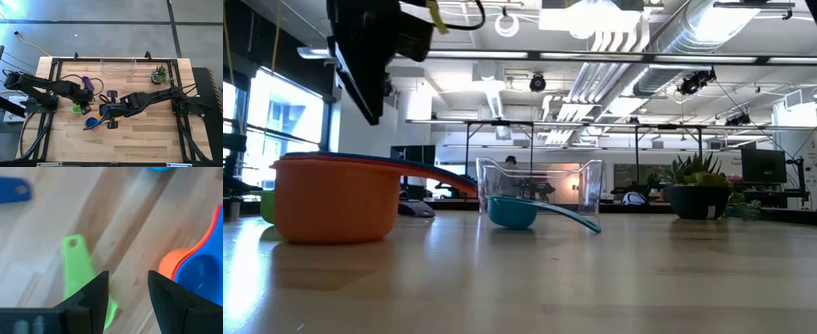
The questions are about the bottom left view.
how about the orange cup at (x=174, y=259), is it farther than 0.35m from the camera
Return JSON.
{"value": false}
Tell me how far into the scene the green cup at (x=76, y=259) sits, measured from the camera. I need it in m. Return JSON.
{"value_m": 0.192}
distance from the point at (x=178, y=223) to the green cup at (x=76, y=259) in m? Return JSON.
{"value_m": 0.158}
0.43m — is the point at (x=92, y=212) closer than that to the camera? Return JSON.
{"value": true}
